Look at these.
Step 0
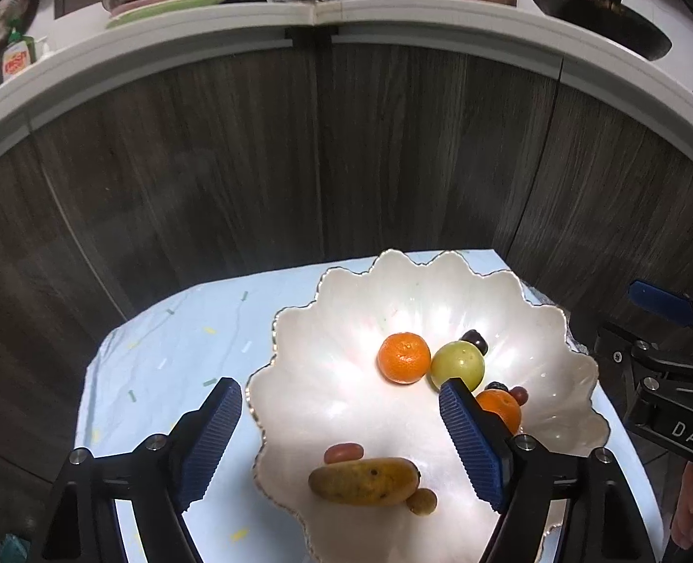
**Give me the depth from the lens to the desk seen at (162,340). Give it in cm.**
About 28.6 cm from the camera.

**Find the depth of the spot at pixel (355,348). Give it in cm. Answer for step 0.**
Looks like 27.2 cm.

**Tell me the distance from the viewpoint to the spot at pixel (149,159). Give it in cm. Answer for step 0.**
Around 30.4 cm.

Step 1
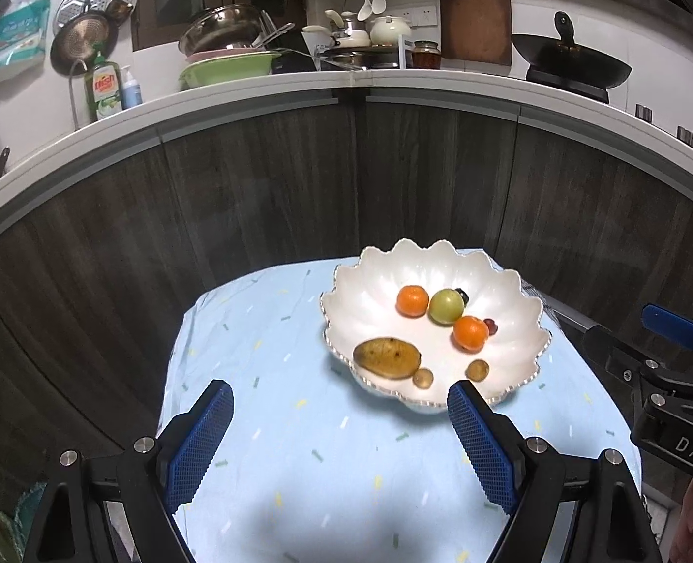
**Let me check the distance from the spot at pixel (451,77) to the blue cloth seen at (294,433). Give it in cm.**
Roughly 59.7 cm in a straight line.

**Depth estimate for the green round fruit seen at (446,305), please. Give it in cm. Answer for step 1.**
37.9 cm.

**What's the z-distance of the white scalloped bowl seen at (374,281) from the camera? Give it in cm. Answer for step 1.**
Looks like 43.8 cm.

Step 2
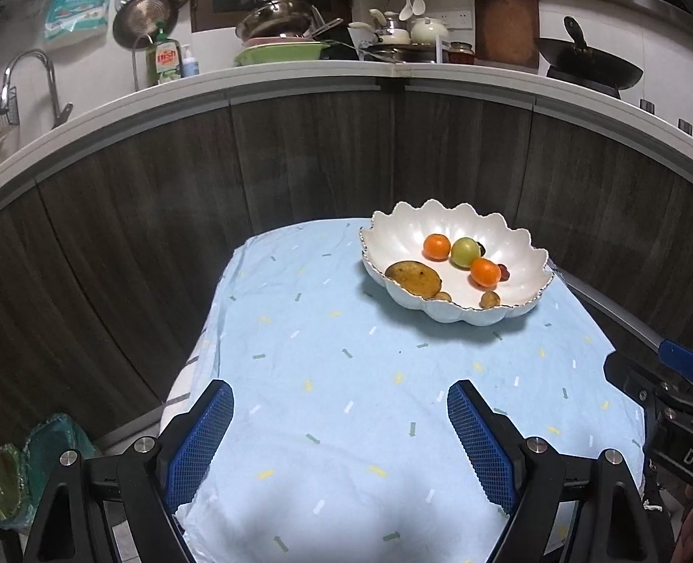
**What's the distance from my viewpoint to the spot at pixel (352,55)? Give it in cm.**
I'd say 95.5 cm.

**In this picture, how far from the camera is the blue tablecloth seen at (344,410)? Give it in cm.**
28.0 cm or so.

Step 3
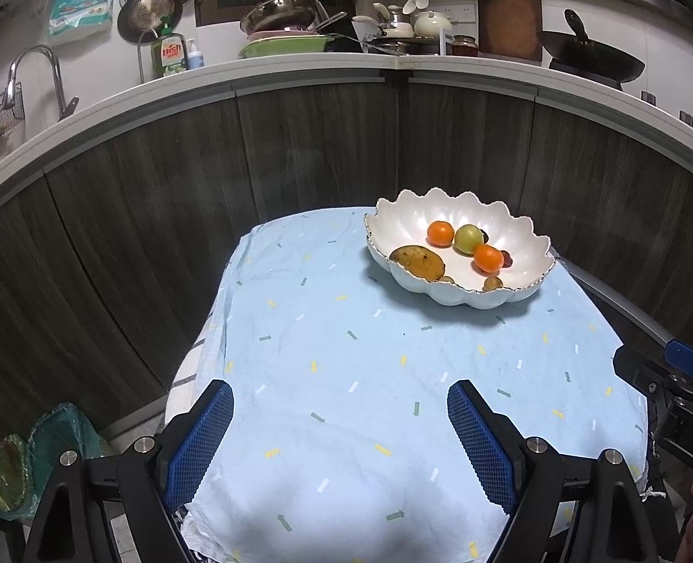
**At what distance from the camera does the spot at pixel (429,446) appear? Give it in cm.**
Roughly 23.4 cm.

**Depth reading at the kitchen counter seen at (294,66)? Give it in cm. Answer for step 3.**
Approximately 49.6 cm.

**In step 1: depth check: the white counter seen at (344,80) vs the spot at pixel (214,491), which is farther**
It would be the white counter seen at (344,80).

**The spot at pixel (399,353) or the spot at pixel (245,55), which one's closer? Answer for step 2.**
The spot at pixel (399,353) is closest.

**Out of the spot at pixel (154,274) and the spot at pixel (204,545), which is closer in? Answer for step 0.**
The spot at pixel (204,545), it seems.

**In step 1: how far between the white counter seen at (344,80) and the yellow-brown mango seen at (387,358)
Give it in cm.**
It's about 58.4 cm.

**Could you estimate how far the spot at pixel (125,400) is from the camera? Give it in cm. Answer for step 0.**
The camera is 22.7 cm from the spot at pixel (125,400).

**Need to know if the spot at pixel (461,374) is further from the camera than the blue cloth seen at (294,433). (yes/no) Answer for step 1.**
yes

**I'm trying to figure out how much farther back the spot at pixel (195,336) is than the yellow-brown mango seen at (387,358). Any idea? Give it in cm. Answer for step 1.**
9.0 cm more distance.

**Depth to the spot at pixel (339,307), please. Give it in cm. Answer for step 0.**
The depth is 26.7 cm.

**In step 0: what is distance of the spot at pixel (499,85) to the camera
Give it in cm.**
28.2 cm.

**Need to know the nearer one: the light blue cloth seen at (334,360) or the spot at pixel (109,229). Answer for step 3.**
Going with the light blue cloth seen at (334,360).

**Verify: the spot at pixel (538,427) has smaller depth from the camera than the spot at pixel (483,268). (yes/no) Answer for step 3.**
yes

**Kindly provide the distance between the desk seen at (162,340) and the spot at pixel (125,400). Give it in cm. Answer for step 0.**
Straight line: 8.2 cm.

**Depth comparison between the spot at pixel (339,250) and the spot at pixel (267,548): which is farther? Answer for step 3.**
That would be the spot at pixel (339,250).

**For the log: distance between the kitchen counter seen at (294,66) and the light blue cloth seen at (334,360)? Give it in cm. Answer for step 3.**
Looks like 56.2 cm.

